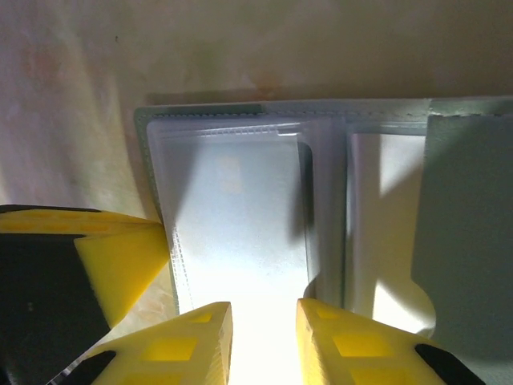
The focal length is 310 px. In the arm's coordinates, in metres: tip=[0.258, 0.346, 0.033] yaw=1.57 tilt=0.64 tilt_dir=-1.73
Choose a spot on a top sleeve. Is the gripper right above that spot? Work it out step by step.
Top sleeve: pixel (240, 208)
Spot straight below the gripper: (296, 283)
Error right in the image ≈ -0.021 m
Error up in the image ≈ 0.024 m
Image right, in the arm's axes = (cos(yaw), sin(yaw)) = (cos(1.57), sin(1.57)) = (0.001, 1.000)
Image up, in the arm's axes = (-sin(yaw), cos(yaw)) = (-1.000, 0.001)
Move = error right · image right + error up · image up = -0.021 · (0.001, 1.000) + 0.024 · (-1.000, 0.001) = (-0.024, -0.021) m
Target = tip + move = (0.258, 0.346) + (-0.024, -0.021) = (0.234, 0.325) m
Distance to move = √((-0.024)² + (-0.021)²) = 0.032 m
Lined up (within 0.02 m)? 0.032 ≥ 0.02, so no
